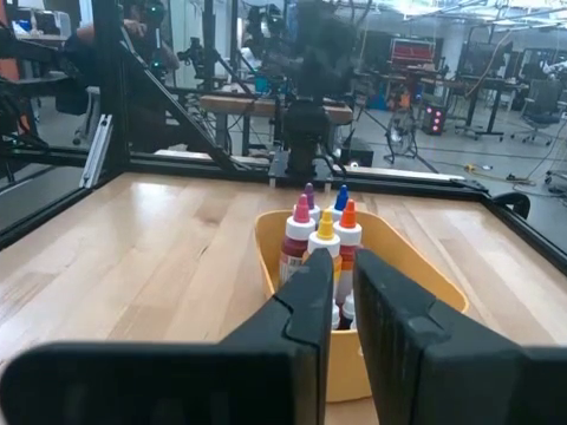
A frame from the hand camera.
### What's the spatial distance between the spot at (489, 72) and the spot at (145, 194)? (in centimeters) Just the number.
474

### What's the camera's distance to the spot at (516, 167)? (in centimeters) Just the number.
404

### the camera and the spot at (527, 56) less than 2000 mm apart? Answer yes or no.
No.

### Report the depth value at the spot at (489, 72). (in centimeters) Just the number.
428

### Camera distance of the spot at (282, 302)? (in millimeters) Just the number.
74

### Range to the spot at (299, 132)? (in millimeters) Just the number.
725

